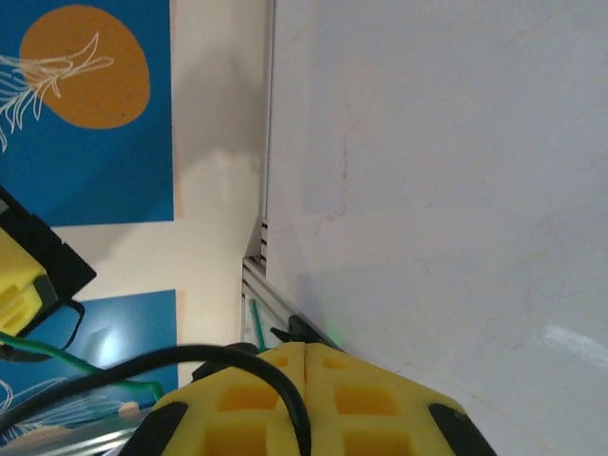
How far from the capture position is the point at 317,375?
7.3 centimetres

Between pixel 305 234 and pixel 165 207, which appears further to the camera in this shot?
pixel 165 207

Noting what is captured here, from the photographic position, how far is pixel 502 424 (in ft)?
0.817

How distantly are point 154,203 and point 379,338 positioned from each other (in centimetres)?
42.1

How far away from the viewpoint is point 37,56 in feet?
1.594

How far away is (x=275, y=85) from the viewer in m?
0.534

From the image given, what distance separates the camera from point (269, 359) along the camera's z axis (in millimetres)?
81

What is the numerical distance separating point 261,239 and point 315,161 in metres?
0.260

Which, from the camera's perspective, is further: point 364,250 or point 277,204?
point 277,204

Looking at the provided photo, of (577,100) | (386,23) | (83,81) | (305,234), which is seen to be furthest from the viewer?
(83,81)

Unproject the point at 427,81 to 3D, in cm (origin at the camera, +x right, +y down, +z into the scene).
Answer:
(9.7, -11.5, 29.0)

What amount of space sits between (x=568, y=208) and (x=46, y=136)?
59.7cm

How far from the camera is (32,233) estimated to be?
0.631ft

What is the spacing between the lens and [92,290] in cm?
58.5

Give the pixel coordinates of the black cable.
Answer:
(191, 357)

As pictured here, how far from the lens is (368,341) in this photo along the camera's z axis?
0.378 meters

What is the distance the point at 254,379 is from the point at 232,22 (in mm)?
641

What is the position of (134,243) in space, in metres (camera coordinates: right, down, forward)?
(-0.271, 0.025, 0.600)
